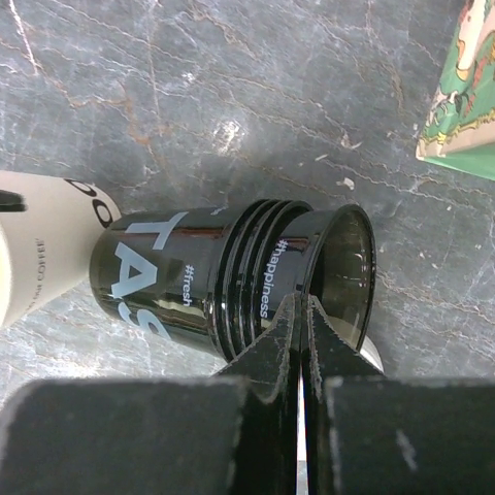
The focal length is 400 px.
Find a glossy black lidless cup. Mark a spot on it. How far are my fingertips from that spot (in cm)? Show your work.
Where the fingertips would meet: pixel (302, 304), depth ≈ 14.9 cm
Glossy black lidless cup: pixel (202, 277), depth ≈ 17.8 cm
Ahead = object depth - fingertip depth = 17.8 - 14.9 = 2.9 cm
Right of the fingertips ≈ -4.4 cm
Down from the fingertips ≈ -0.8 cm
Total distance = √(ahead² + right² + down²) = √(2.9² + (-4.4)² + (-0.8)²) = 5.3 cm
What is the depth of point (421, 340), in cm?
26.3
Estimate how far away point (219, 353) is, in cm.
18.6
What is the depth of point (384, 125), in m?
0.242
